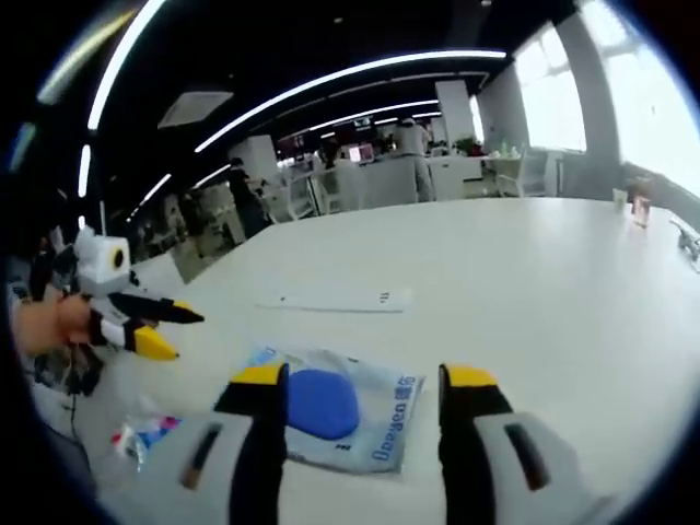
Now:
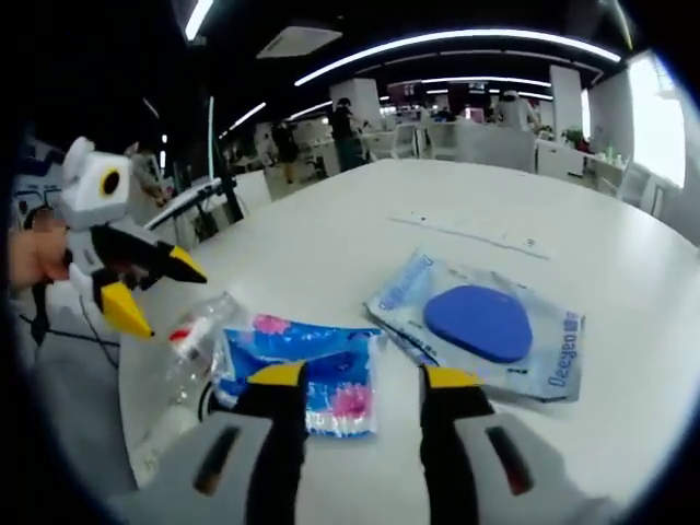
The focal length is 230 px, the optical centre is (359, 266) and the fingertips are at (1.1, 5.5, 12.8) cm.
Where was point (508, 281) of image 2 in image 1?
[339, 358]
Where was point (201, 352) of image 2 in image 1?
[133, 450]
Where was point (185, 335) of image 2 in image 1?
[119, 438]
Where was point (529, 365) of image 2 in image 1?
[354, 441]
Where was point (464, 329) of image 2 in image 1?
[296, 414]
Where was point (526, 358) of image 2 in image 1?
[351, 434]
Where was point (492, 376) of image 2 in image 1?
[322, 453]
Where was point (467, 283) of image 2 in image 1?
[303, 368]
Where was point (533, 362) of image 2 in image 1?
[357, 438]
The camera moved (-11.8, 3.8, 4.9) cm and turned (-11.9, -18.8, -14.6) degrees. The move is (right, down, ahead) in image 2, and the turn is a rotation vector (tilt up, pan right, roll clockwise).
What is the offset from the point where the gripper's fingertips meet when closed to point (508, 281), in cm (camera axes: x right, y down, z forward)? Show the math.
In image 1: (339, 358)
Lens distortion: too large to triangulate
Estimated depth ≈ 21.1 cm
Right of the camera ≈ 16.0 cm
Down from the camera ≈ 1.7 cm
From the fingertips = (right, down, depth) - fingertips = (16.0, 1.7, 21.1) - (1.1, 5.5, 12.8) = (14.9, -3.8, 8.3) cm
Between the fingers? no
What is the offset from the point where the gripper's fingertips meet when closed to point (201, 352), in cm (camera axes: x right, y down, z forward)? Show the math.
In image 1: (133, 450)
Lens distortion: too large to triangulate
Estimated depth ≈ 18.4 cm
Right of the camera ≈ -16.4 cm
Down from the camera ≈ 9.0 cm
From the fingertips = (right, down, depth) - fingertips = (-16.4, 9.0, 18.4) - (1.1, 5.5, 12.8) = (-17.5, 3.5, 5.6) cm
Between the fingers? no
